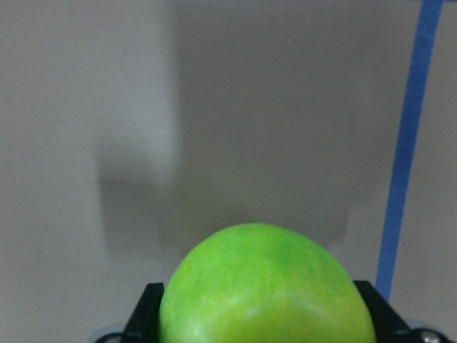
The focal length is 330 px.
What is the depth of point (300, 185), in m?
0.16
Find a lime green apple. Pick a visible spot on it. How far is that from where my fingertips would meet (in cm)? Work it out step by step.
Where the fingertips would meet: at (256, 291), depth ≈ 16.0 cm
Lime green apple: at (258, 282), depth ≈ 12.5 cm
Ahead = object depth − fingertip depth = 12.5 − 16.0 = -3.5 cm
Right of the fingertips ≈ -0.2 cm
Down from the fingertips ≈ -1.6 cm
Distance = √(ahead² + right² + down²) = √((-3.5)² + (-0.2)² + (-1.6)²) = 3.9 cm
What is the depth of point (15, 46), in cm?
12.9
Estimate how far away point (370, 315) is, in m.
0.12
